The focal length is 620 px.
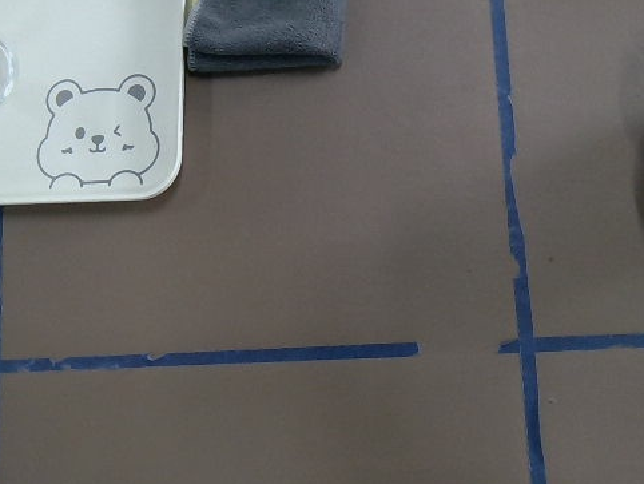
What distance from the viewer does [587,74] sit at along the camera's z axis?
0.44m

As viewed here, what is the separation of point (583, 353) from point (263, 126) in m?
0.28

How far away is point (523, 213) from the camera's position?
43.4 cm

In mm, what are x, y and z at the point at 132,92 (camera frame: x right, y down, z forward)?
(-150, -118, 486)

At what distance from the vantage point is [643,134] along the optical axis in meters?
0.43

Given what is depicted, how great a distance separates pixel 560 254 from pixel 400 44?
19.2cm

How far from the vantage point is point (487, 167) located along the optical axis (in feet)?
1.45

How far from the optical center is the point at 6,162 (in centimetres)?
49.3

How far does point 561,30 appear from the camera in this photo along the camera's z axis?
17.68 inches

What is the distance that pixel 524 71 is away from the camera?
0.45 meters

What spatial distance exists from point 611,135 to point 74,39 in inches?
16.51

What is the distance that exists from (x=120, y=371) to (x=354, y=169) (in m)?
0.23

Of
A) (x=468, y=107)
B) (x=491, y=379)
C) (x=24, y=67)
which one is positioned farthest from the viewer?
(x=24, y=67)

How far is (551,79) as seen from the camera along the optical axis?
0.45m

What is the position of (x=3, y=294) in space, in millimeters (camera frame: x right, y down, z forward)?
(-250, 41, 479)

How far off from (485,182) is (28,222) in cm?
35.2

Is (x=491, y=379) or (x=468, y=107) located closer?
(x=491, y=379)

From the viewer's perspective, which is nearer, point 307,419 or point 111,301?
point 307,419

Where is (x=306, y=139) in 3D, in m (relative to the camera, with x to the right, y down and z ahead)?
(-0.012, -0.077, 0.463)

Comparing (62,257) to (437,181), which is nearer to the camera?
(437,181)

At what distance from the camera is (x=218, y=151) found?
0.47 m

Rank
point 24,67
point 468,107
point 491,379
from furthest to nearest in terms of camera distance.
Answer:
point 24,67 > point 468,107 > point 491,379

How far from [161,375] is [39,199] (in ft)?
0.55
